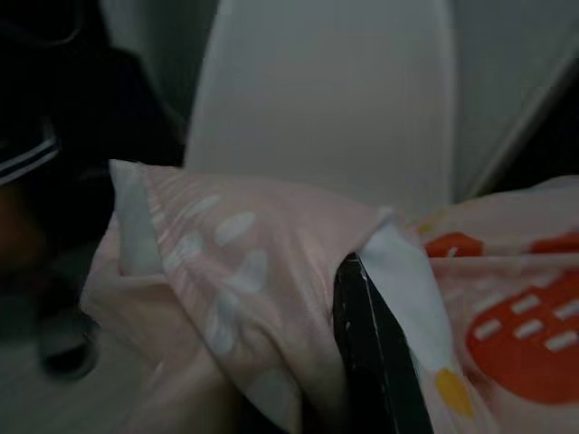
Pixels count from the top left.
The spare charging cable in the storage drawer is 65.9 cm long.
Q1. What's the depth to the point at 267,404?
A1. 7.3 cm

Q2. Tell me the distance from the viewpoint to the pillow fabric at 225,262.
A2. 10.4 cm

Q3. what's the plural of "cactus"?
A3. The plural is "cacti", though "cactuses" is also accepted.

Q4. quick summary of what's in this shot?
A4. A pale pink cloth with white and orange-red printed shapes is bunched up around a black gripper finger, with a plain pale panel behind it.

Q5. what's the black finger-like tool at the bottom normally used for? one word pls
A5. Gripping

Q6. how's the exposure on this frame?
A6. It's very dark and underexposed.

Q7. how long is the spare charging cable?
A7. 65.9 cm

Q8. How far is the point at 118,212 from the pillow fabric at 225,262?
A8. 9.2 cm

